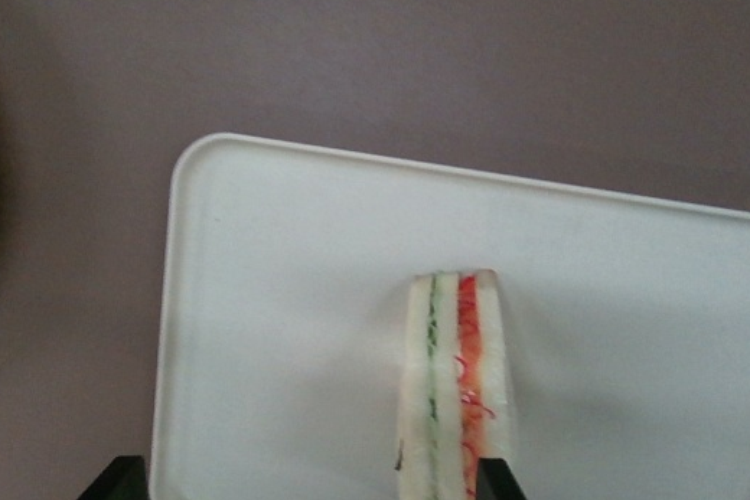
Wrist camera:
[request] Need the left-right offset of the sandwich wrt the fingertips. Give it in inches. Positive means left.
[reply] -2.4
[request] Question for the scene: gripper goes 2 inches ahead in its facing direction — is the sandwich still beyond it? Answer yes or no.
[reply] Yes
